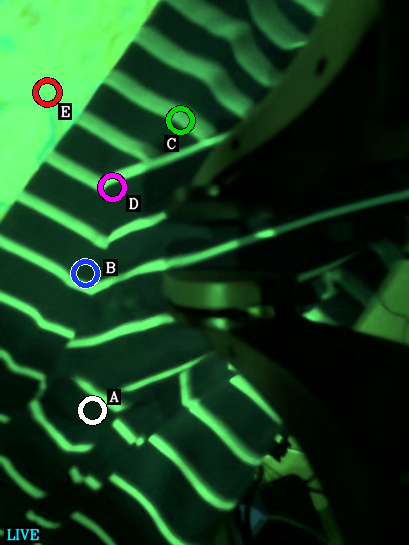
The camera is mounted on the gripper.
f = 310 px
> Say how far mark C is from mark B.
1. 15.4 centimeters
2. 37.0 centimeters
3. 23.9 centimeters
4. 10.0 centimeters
4. 10.0 centimeters
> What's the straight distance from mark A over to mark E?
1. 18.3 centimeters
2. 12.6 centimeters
1. 18.3 centimeters
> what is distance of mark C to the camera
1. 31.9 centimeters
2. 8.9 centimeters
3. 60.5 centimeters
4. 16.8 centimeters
4. 16.8 centimeters
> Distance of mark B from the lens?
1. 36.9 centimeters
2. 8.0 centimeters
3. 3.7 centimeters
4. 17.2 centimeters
4. 17.2 centimeters
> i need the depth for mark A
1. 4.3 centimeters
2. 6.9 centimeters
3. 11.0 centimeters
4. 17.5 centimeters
4. 17.5 centimeters
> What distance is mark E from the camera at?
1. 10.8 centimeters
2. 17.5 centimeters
2. 17.5 centimeters
